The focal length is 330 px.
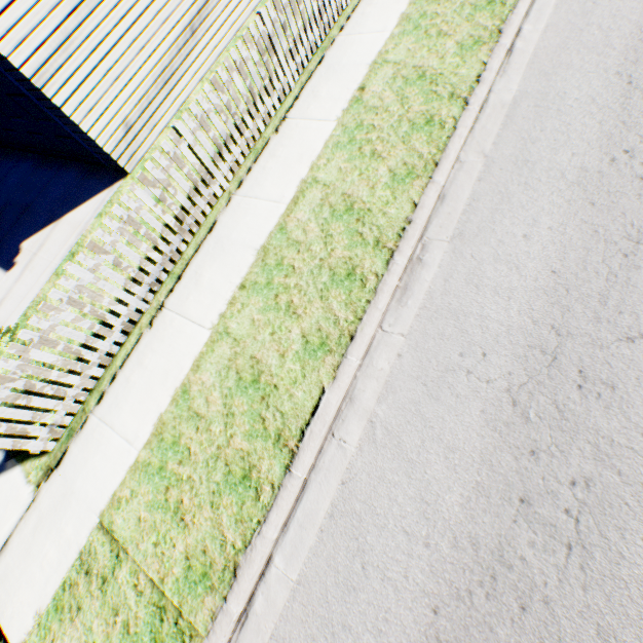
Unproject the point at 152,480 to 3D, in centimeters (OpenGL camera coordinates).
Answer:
(-204, -191, -398)

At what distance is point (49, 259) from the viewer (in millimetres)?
6905

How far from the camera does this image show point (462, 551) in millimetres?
2847

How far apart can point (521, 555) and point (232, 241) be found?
16.5 ft

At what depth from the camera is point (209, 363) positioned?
14.4 feet

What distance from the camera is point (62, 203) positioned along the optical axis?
7687 millimetres

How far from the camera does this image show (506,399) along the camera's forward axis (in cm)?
319

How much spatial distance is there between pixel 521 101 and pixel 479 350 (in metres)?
3.71

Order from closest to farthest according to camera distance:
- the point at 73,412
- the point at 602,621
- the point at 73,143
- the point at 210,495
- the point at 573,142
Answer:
the point at 602,621 < the point at 210,495 < the point at 573,142 < the point at 73,412 < the point at 73,143

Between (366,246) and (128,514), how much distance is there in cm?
437

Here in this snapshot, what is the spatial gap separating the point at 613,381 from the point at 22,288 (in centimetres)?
972

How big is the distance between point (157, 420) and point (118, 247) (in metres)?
2.46

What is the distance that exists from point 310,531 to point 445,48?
7142mm

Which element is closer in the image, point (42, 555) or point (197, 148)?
point (42, 555)

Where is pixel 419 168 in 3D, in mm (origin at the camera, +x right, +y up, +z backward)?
(1349, 2099, -4509)

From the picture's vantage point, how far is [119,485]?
4104mm

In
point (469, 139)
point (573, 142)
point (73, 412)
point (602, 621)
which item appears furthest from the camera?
point (73, 412)

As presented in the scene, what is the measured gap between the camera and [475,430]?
317cm

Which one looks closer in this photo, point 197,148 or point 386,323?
point 386,323

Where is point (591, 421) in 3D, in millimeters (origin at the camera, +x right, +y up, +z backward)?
(2388, -884, -2903)

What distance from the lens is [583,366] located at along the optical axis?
3.08m

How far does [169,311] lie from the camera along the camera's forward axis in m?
5.01

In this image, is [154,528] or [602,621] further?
[154,528]
